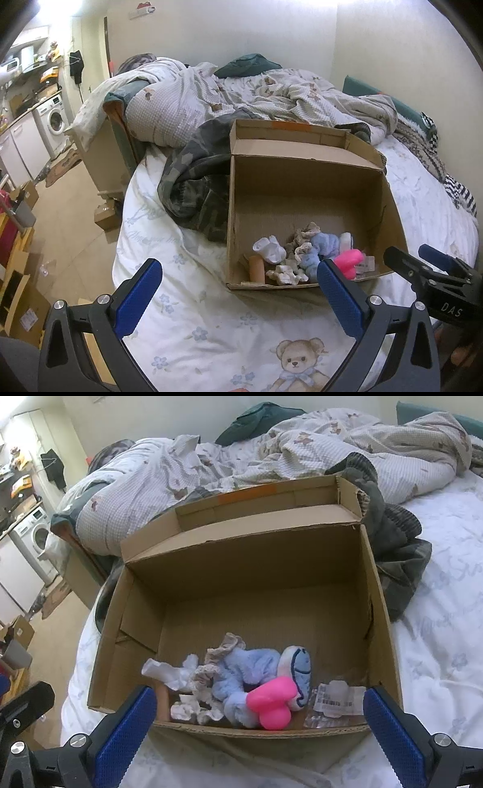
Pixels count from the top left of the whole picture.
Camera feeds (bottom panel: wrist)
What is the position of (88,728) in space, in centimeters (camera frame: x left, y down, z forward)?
(23.5, 19.3, 28.1)

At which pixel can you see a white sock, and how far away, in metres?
(167, 673), 0.262 metres

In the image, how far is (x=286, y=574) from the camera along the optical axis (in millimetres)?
294

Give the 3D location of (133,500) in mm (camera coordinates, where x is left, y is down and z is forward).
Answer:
(268, -230, 547)

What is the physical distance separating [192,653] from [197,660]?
0.016 meters

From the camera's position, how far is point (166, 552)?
279mm

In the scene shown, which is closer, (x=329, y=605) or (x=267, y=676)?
(x=267, y=676)

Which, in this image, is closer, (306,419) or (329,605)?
(329,605)

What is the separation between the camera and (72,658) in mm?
1189

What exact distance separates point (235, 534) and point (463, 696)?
30.7 cm

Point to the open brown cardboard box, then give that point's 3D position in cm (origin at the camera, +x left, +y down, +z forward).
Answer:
(382, 620), at (-11.1, 2.1, 17.4)

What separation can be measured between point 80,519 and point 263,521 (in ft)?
1.610

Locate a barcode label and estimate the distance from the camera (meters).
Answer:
(335, 699), 0.220 meters

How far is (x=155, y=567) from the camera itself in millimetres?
301

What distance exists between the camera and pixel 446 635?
0.226 meters

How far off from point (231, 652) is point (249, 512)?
257 millimetres

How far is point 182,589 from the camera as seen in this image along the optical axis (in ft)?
1.110

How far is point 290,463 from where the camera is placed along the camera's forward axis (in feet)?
1.584

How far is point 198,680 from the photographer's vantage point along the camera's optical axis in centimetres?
25.4

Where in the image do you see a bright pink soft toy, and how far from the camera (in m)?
(272, 703), 0.192 m

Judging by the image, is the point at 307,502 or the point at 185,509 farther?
the point at 185,509
